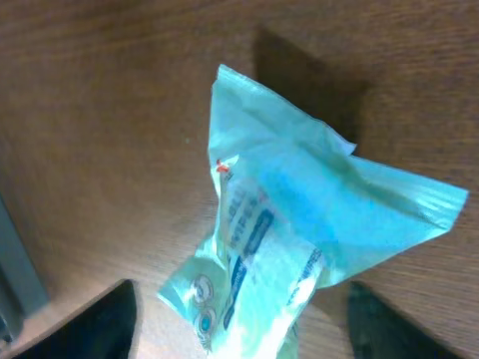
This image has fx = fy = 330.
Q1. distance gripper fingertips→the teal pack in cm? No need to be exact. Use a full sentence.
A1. The teal pack lies roughly 4 centimeters from the fingertips.

